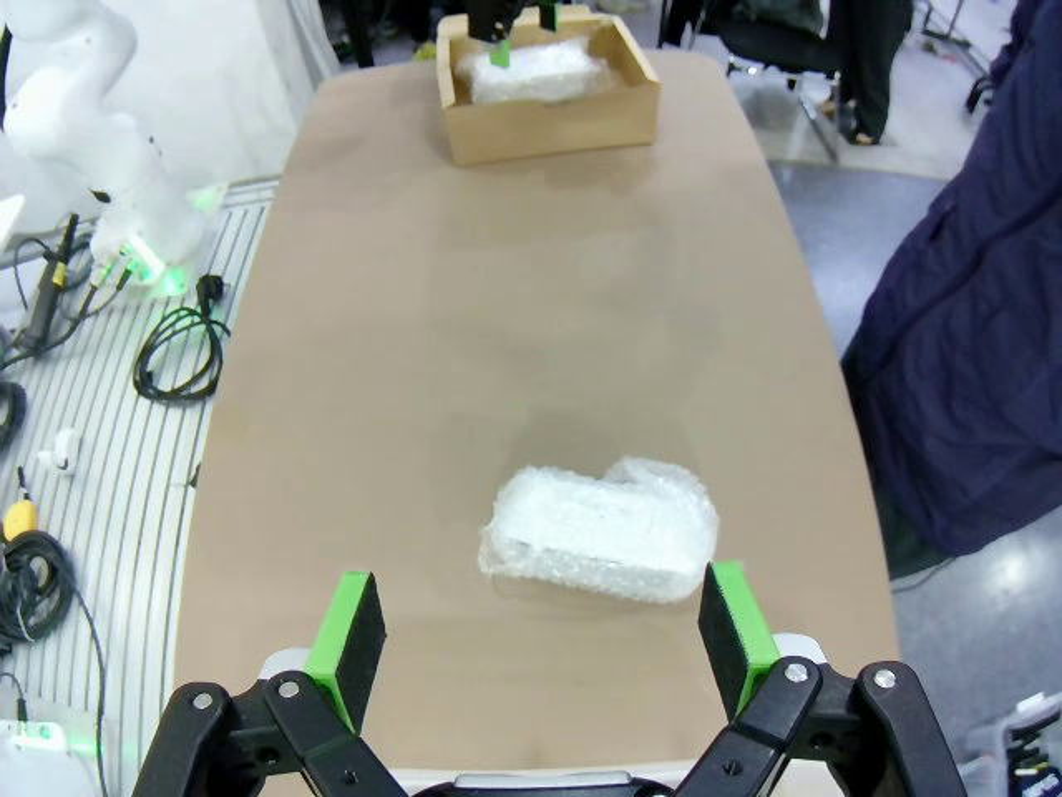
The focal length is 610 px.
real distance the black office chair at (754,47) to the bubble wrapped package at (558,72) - 142.5 centimeters
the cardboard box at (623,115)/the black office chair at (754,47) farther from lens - The black office chair
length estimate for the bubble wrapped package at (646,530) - 14.7 centimeters
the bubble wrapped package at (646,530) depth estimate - 37.6 centimeters
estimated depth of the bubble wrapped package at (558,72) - 66.8 centimeters
